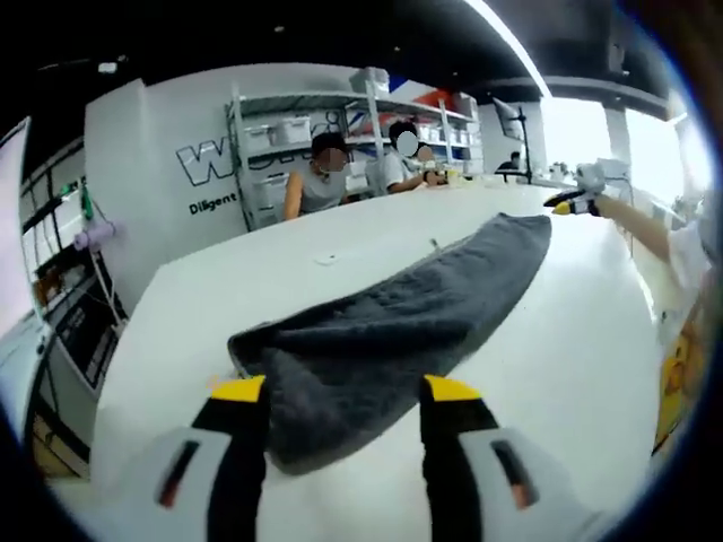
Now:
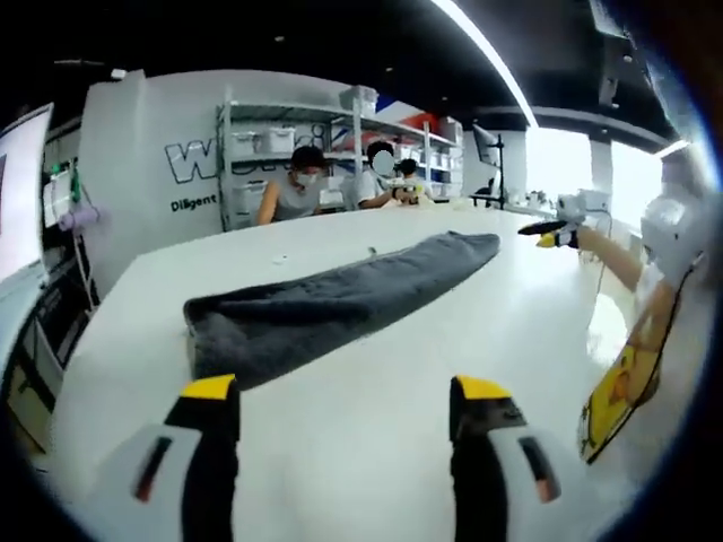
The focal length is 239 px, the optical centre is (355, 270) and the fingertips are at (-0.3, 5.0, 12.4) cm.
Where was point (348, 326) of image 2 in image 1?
[452, 352]
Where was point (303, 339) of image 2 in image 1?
[405, 378]
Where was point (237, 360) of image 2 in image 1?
[323, 422]
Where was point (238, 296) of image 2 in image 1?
[300, 321]
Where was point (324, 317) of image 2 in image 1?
[419, 343]
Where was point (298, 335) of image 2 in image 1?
[396, 374]
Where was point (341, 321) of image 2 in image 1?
[440, 346]
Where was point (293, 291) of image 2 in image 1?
[364, 306]
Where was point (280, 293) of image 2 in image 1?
[350, 309]
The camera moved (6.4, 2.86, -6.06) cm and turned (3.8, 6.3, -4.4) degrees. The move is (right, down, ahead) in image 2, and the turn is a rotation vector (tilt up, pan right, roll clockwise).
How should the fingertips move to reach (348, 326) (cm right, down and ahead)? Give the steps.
In image 1: (452, 352)
Lens distortion: too large to triangulate
Depth by eye: about 25.3 cm
Right of the camera = (x - centre x) * depth / focal length = (348 - 355) * 25.3 / 239 = -0.7 cm
Down from the camera = (y - centre y) * depth / focal length = (326 - 270) * 25.3 / 239 = 5.9 cm
From the fingertips = (right, down, depth) - fingertips = (-0.7, 5.9, 25.3) - (-0.3, 5.0, 12.4) = (-0.4, 0.9, 12.9) cm
Between the fingers? no
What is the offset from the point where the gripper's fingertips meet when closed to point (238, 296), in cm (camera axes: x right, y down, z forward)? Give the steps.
In image 1: (300, 321)
Lens distortion: small
Corrected for the turn = (300, 321) rotated by (-3.8, -6.3, 4.4) degrees = (266, 334)
Disparity in y = 334 - 296 = 38 px
Pixels from centre = 334 - 270 = 64 px
Depth = (focal length * move down - pixels from centre * move ahead) / disparity = (239 * 2.86 - 64 * (-6.06)) / 38 = (683.54 - (-387.84)) / 38 = 1071.38 / 38 = 28.2 cm
Right of the camera: about -15.1 cm
Down from the camera: about 3.3 cm
From the fingertips = (right, down, depth) - fingertips = (-15.1, 3.3, 28.2) - (-0.3, 5.0, 12.4) = (-14.8, -1.7, 15.8) cm
Between the fingers? no
